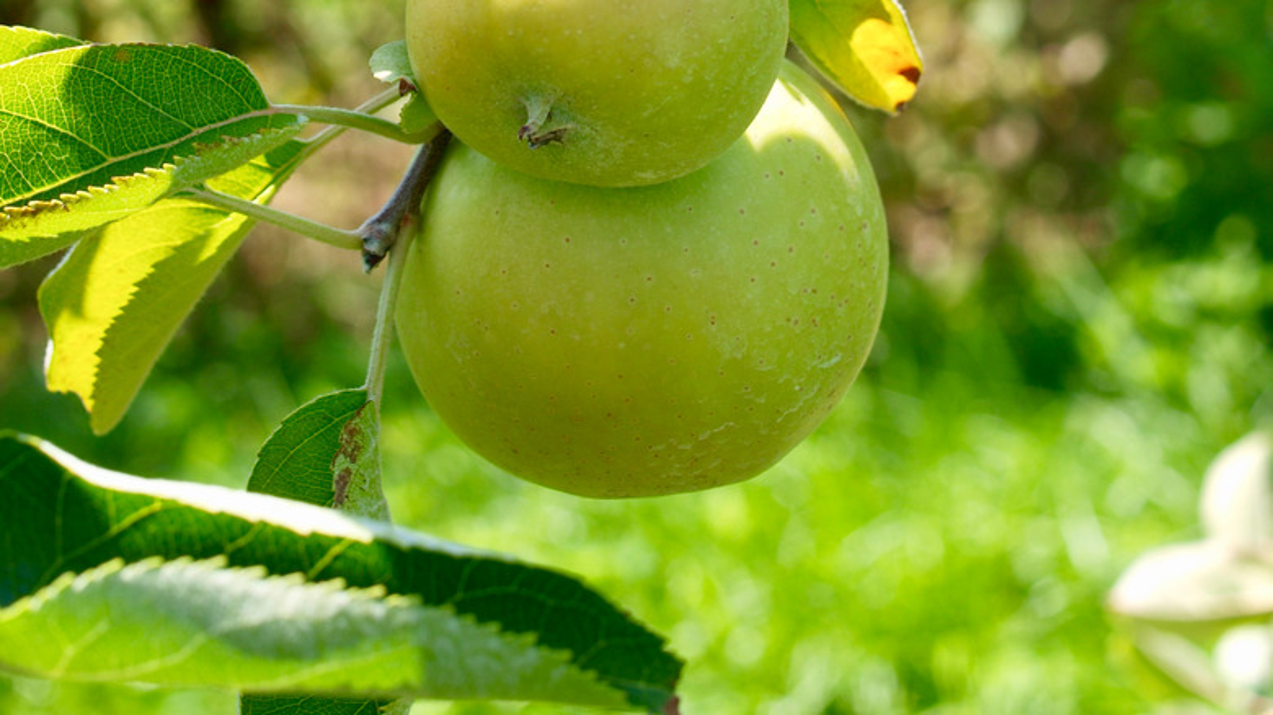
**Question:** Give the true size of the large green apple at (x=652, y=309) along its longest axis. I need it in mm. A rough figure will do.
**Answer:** 76

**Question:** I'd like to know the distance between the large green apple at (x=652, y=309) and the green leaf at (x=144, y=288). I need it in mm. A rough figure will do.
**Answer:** 88

